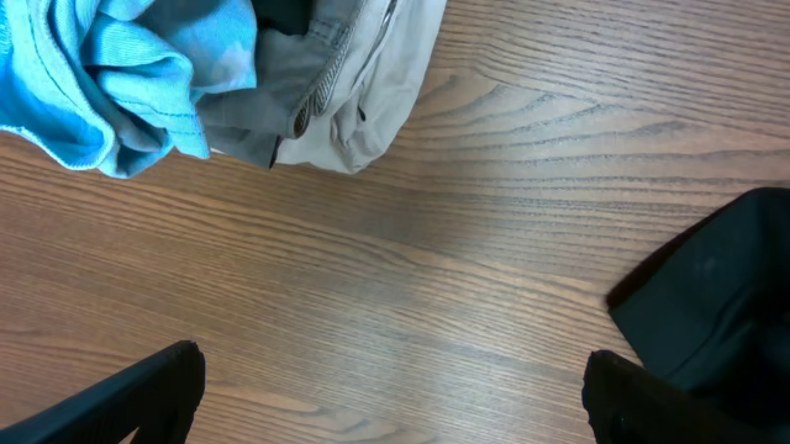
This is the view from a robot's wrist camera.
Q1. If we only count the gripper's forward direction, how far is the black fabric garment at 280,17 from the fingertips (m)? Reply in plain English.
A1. Moving straight along its axis, the tool tip reaches the level of the black fabric garment at 280,17 after 0.117 m.

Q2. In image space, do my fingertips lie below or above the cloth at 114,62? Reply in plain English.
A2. The fingertips appear below the cloth at 114,62 in the picture.

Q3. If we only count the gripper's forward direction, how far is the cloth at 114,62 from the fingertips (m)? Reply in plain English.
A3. Moving straight along its axis, the tool tip reaches the level of the cloth at 114,62 after 0.064 m.

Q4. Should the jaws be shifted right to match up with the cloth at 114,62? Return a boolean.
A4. false

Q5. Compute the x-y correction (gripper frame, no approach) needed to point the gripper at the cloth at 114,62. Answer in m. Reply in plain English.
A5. In the end effector's frame, pointing the fingers straight at the cloth at 114,62 calls for a shift of 0.089 m left and 0.063 m up.

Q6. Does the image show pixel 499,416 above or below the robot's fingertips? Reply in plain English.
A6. Pixel 499,416 appears below the robot's fingertips in the image.

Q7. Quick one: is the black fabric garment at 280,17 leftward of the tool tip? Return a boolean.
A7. true

